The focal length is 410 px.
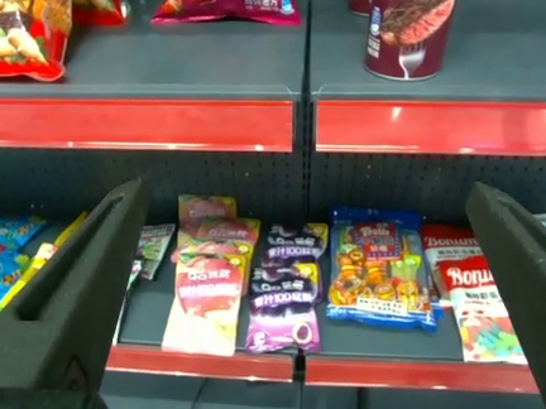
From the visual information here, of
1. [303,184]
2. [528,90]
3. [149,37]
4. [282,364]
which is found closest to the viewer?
[528,90]

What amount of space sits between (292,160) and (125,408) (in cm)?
66.0

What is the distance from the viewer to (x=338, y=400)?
0.910 m

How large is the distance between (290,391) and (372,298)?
16.60 inches

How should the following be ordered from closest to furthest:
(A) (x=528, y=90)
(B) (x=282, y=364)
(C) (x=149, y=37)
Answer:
1. (A) (x=528, y=90)
2. (C) (x=149, y=37)
3. (B) (x=282, y=364)

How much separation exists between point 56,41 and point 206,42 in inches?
5.43

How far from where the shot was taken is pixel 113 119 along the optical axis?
33.8 centimetres

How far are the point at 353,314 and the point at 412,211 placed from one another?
25.8 centimetres

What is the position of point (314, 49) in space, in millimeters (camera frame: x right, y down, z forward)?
(40, -148, 398)

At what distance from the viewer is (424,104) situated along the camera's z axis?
1.013ft

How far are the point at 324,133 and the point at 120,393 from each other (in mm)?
851

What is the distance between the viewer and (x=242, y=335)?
61.0 centimetres

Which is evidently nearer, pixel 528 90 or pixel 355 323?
pixel 528 90

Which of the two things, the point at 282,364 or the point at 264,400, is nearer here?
the point at 282,364

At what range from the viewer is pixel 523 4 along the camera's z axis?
488 millimetres

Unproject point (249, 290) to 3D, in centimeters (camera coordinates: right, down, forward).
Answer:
(-3.7, 14.1, 66.5)

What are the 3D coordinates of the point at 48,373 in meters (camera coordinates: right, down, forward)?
(-0.039, 0.029, 0.071)

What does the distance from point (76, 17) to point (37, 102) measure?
7.49 inches

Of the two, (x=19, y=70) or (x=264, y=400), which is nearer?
(x=19, y=70)

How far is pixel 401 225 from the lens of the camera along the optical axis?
28.54 inches

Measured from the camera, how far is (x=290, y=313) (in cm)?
62.0

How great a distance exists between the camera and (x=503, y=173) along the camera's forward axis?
705mm

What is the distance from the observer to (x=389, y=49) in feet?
1.090
